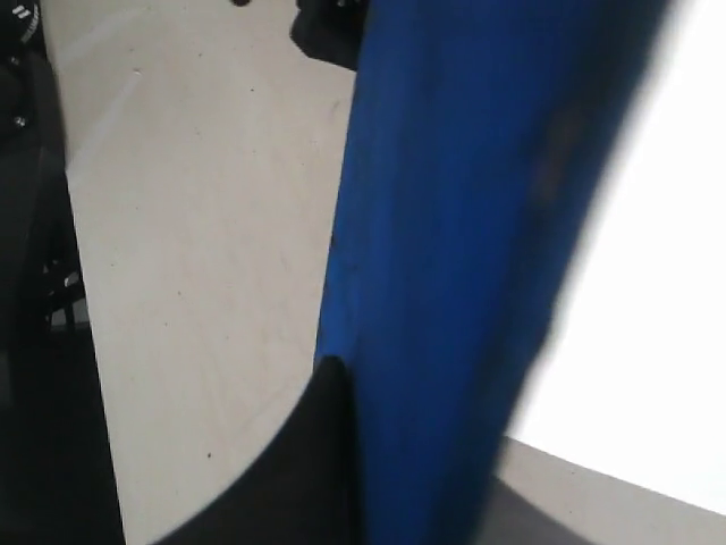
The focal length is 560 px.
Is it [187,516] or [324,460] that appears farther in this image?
[187,516]

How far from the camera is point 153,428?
387mm

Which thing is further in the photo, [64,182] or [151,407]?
[64,182]

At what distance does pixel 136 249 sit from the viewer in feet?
1.436

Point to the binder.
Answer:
[455, 227]

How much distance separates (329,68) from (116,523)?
351 mm

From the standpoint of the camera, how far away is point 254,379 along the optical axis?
14.52 inches

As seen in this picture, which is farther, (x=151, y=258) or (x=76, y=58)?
(x=76, y=58)

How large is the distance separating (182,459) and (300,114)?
255 millimetres

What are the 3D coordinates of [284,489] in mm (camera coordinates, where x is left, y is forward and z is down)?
(10, 72, 30)

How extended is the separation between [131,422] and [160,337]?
61 mm

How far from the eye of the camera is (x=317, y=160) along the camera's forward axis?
0.402m

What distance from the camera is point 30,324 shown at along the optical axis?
53.2 centimetres

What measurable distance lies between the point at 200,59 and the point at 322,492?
18.23 inches

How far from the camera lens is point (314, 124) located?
41.2 centimetres

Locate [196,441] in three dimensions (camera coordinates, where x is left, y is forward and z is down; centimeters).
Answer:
(10.8, 37.1, 12.6)

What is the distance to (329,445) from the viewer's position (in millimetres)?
83

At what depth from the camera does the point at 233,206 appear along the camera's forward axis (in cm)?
41.7
